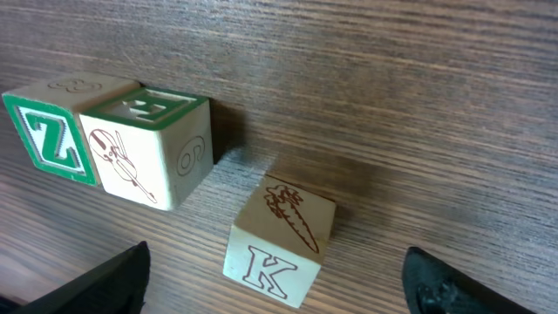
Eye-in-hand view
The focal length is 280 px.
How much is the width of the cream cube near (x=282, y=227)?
2.9 cm
